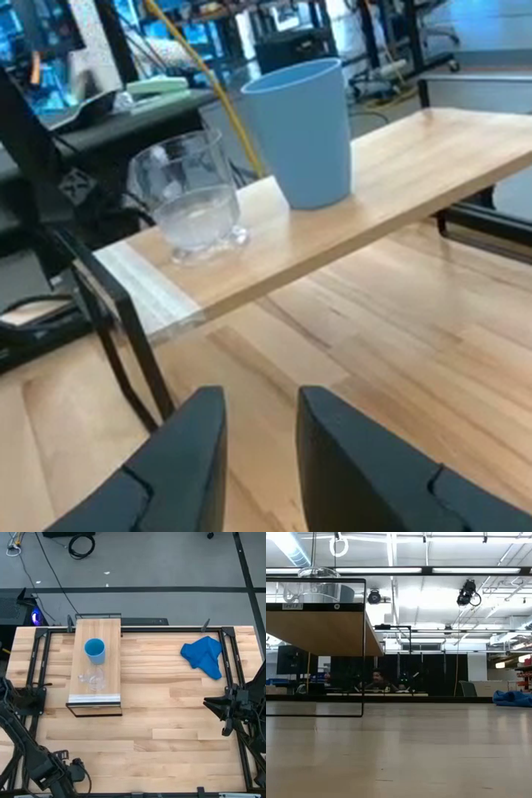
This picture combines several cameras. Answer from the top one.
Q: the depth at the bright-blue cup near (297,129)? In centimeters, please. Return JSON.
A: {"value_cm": 48.7}
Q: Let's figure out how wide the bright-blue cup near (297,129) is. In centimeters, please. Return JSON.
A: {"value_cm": 7.2}
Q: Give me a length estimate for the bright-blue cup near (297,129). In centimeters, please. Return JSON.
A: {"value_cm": 11.3}
